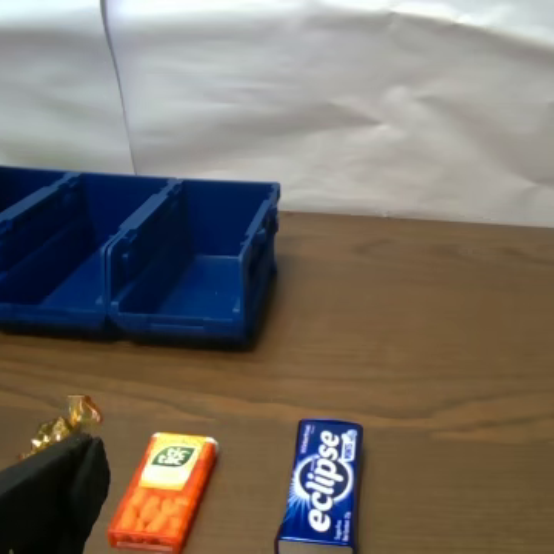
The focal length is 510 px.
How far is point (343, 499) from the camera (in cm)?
25.6
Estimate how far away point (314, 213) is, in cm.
62.1
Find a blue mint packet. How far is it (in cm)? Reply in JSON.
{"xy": [325, 491], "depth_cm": 25.7}
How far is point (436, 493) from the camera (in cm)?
28.7
